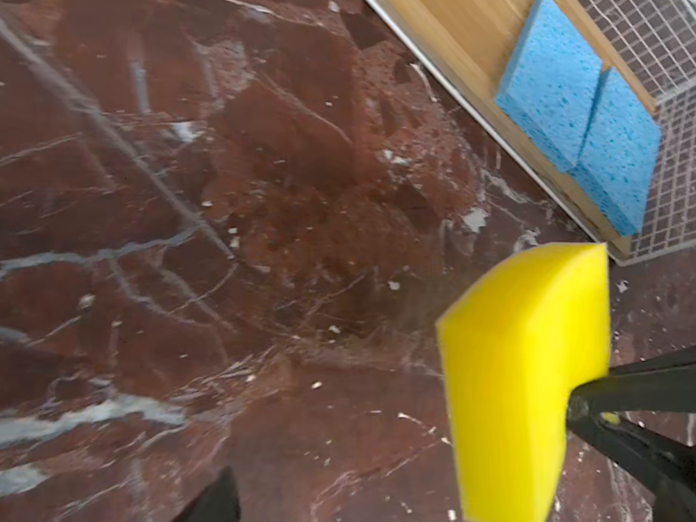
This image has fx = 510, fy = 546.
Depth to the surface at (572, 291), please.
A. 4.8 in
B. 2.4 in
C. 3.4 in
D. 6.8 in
D
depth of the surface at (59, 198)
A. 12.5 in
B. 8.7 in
B
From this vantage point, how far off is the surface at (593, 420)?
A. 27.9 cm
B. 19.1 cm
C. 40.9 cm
B
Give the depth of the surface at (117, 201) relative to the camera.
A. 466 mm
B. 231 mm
B
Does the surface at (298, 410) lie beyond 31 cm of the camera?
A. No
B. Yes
A
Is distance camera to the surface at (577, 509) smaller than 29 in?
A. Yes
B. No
A
